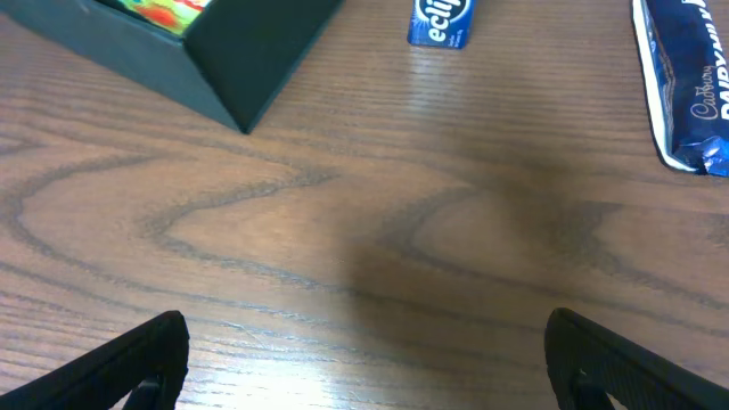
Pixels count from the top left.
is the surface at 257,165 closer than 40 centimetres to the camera yes
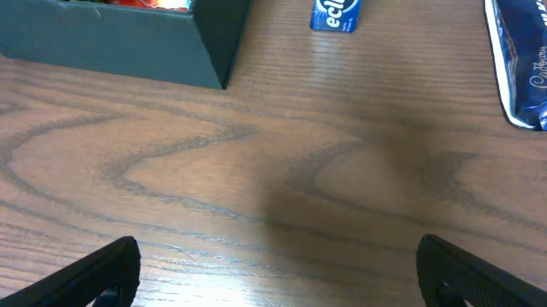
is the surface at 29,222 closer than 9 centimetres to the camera no
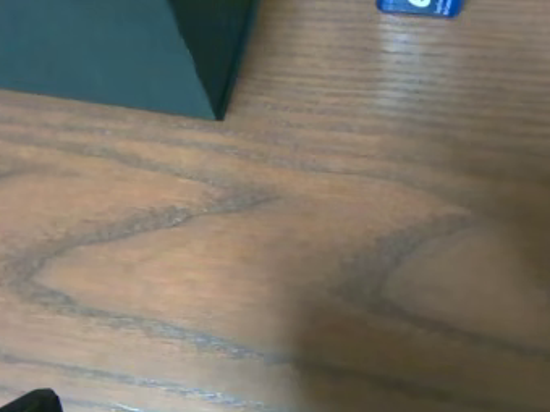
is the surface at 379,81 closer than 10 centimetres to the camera no
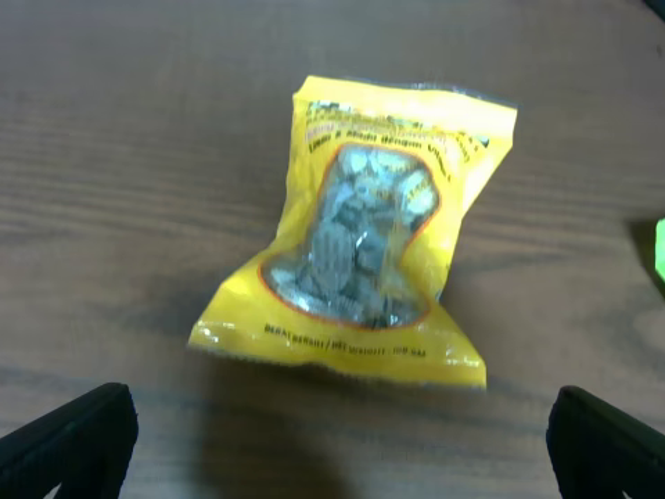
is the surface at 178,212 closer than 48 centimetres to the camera yes
